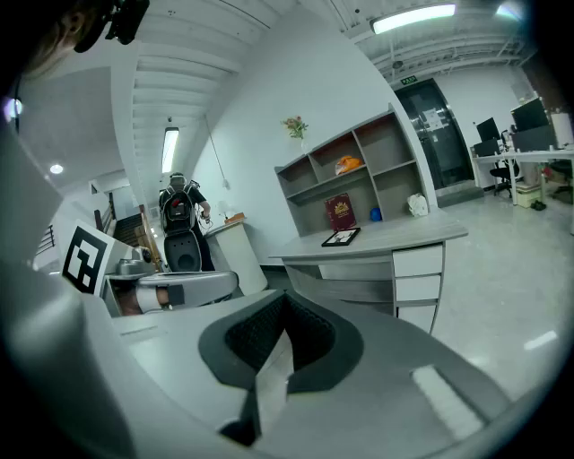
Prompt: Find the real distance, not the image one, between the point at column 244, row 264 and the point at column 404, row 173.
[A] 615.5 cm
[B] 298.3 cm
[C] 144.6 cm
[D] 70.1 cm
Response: C

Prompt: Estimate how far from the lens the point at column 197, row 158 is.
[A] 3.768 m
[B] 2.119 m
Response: B

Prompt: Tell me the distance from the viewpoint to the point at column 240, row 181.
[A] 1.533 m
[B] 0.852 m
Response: A

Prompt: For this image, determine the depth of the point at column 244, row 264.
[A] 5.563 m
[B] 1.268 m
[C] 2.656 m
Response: B

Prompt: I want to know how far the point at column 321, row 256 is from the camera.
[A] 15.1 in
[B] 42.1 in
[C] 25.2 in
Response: C

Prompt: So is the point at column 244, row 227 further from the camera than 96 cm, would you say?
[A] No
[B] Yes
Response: B

